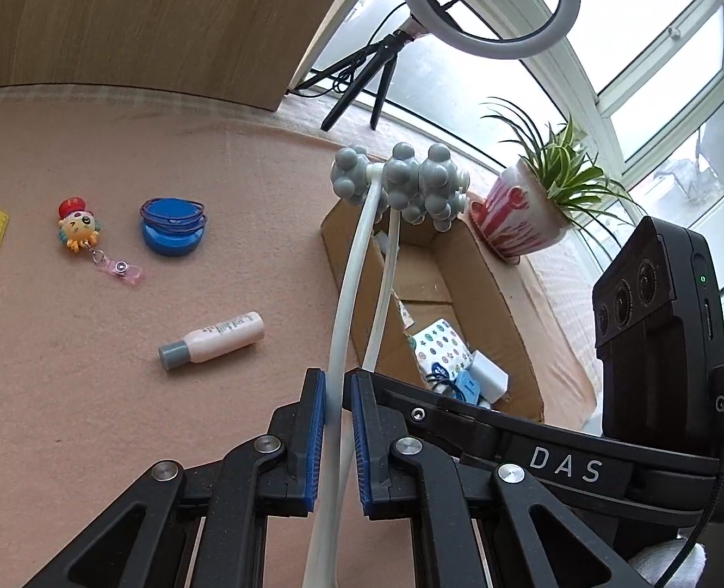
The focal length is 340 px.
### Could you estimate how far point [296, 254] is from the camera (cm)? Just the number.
28.6

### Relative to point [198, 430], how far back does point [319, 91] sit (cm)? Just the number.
33.9

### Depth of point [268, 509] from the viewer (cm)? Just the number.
6.2

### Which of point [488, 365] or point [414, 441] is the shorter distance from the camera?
point [414, 441]

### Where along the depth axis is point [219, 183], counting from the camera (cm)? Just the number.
27.4

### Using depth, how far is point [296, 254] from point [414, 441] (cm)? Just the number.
23.0

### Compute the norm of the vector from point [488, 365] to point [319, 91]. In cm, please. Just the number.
50.9

